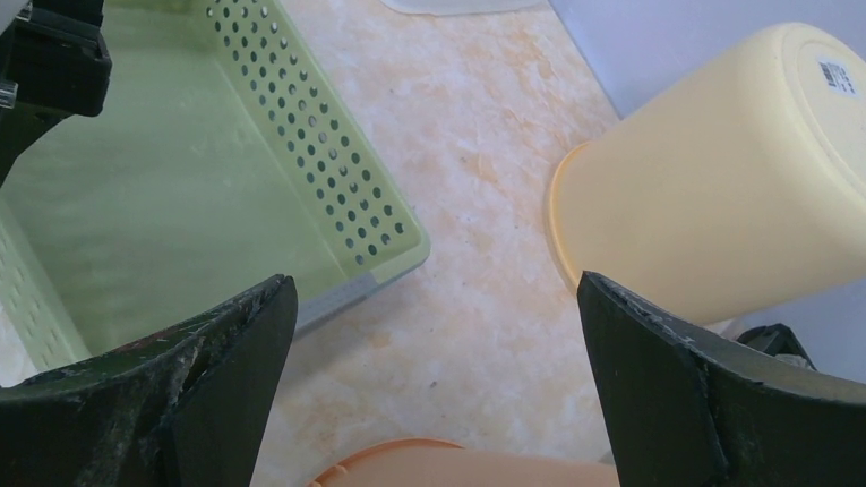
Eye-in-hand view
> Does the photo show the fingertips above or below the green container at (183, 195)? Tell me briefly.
The fingertips appear below the green container at (183, 195) in the photo.
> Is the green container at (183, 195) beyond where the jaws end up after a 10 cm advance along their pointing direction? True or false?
True.
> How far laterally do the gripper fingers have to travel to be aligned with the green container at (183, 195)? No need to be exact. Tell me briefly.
About 18 cm to the left, I think.
